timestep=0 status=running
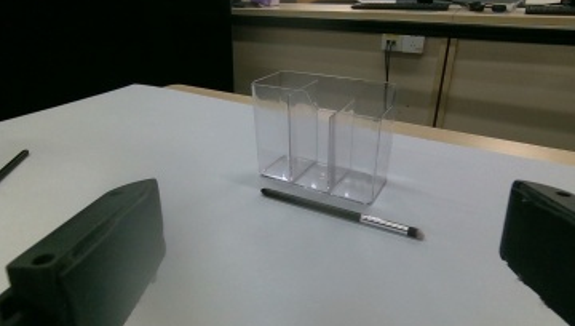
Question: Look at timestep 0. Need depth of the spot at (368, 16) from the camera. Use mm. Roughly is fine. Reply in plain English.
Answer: The spot at (368, 16) is at a depth of 1157 mm.

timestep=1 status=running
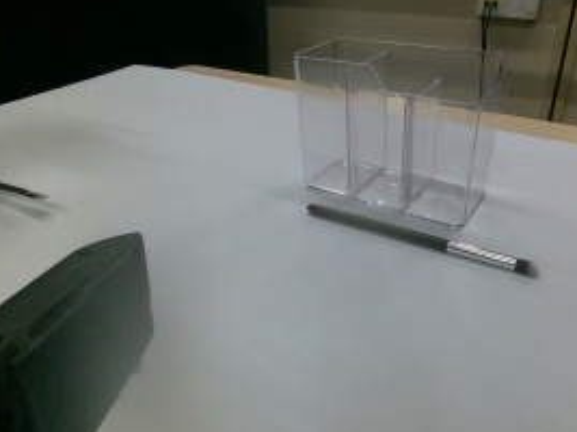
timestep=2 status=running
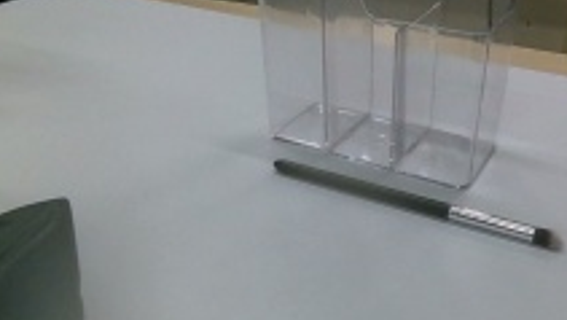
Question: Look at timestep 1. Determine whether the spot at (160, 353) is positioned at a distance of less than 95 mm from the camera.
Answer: No.

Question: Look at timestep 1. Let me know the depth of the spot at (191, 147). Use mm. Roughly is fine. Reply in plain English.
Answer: The distance between the lens and the spot at (191, 147) is 451 mm.

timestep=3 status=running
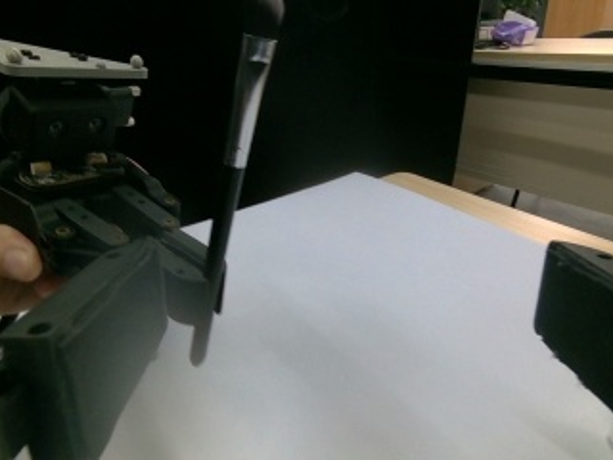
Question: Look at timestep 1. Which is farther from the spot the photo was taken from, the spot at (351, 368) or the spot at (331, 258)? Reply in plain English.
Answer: Of the spot at (351, 368) and the spot at (331, 258), the camera is farther from the spot at (331, 258).

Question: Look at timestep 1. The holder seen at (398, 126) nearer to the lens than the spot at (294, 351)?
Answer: No.

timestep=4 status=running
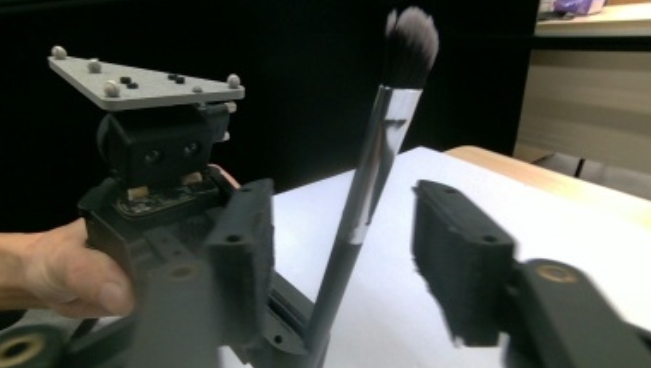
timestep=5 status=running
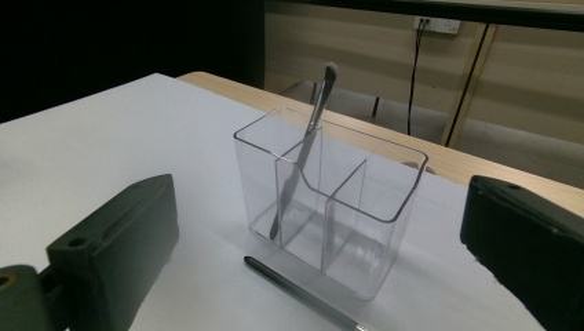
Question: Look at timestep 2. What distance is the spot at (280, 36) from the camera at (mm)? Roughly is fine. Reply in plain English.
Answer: The range from the camera to the spot at (280, 36) is 327 mm.

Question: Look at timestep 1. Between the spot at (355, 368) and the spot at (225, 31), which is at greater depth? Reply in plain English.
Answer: From the camera's viewpoint, the farther of the spot at (355, 368) and the spot at (225, 31) is the spot at (225, 31).

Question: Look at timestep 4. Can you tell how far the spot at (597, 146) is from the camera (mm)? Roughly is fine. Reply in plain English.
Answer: Along the camera's viewing axis, the spot at (597, 146) is 1417 mm out.

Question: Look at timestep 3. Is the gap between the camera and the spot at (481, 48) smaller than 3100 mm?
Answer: Yes.

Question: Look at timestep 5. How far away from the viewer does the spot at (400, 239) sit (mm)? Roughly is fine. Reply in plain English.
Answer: The depth of the spot at (400, 239) is 223 mm.

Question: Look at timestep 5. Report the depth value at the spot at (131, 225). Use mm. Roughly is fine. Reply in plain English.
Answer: The spot at (131, 225) appears at a camera distance of 62 mm.

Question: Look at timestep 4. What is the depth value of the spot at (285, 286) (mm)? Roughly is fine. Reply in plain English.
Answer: The range from the camera to the spot at (285, 286) is 146 mm.

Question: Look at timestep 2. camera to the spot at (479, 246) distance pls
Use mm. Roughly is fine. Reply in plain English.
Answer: The camera sees the spot at (479, 246) at a depth of 264 mm.

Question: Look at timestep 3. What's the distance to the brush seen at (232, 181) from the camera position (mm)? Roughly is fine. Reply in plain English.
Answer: From the lens, the brush seen at (232, 181) is about 140 mm away.

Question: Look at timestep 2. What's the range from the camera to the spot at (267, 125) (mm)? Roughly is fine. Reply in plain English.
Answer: The camera sees the spot at (267, 125) at a depth of 382 mm.

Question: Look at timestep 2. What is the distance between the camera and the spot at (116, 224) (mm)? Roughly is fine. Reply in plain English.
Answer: Relative to the camera, the spot at (116, 224) sits at a depth of 296 mm.

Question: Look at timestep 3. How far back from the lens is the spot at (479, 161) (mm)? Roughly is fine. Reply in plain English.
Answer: The spot at (479, 161) is at a depth of 1698 mm.

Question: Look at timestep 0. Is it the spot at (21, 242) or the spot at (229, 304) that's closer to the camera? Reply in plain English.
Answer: Between the spot at (21, 242) and the spot at (229, 304), the lens is nearest to the spot at (229, 304).

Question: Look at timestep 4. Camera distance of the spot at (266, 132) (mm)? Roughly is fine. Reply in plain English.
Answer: The camera is separated from the spot at (266, 132) by 1107 mm.

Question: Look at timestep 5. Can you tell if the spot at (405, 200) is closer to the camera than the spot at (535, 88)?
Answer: Yes.

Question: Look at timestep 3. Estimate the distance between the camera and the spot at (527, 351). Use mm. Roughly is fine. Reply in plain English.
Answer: The scene depth at the spot at (527, 351) is 308 mm.

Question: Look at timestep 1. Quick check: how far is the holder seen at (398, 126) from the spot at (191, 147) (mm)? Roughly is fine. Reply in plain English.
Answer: The holder seen at (398, 126) and the spot at (191, 147) are 227 mm apart.

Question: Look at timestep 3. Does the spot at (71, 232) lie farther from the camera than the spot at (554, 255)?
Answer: Yes.

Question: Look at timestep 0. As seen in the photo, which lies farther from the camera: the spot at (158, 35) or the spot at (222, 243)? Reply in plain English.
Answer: Looking at the spot at (158, 35) and the spot at (222, 243), the one further back is the spot at (158, 35).

